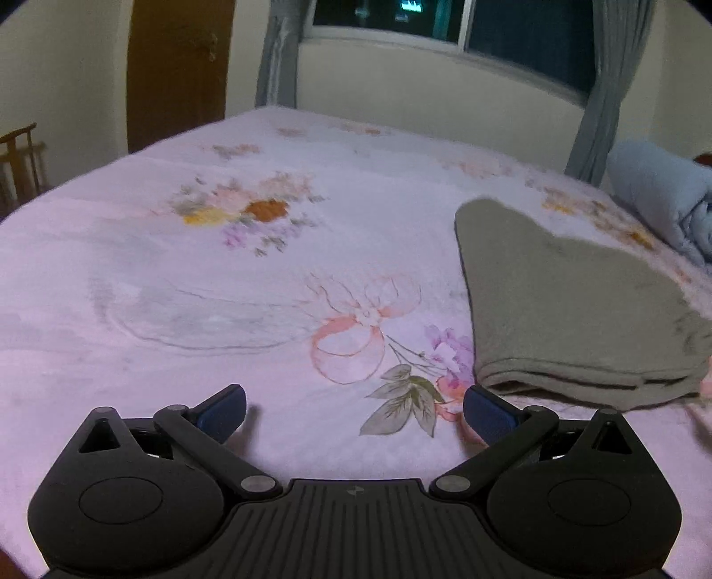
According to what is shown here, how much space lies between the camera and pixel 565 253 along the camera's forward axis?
28.6 centimetres

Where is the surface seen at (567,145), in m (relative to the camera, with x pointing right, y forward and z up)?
(1.141, 1.359, 0.888)

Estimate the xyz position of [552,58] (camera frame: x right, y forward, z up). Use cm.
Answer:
(104.2, 113.6, 133.7)

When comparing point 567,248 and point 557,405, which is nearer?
point 557,405

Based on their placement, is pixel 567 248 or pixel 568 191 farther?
pixel 568 191

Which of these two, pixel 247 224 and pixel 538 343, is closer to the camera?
pixel 538 343

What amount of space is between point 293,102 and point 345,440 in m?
1.715

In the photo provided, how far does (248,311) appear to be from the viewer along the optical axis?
222 millimetres

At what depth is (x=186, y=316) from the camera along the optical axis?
0.210 meters

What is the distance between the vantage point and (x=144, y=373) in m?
0.166

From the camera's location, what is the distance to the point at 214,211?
1.179ft

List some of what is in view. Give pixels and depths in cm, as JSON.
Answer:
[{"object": "bed", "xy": [223, 285], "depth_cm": 24.4}]

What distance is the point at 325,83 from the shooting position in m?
1.392

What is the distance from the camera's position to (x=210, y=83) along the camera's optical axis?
1396mm

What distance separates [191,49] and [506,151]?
1.832 metres

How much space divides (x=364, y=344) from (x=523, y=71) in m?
1.811

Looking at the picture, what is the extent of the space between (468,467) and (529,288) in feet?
0.668

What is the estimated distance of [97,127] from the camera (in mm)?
1358
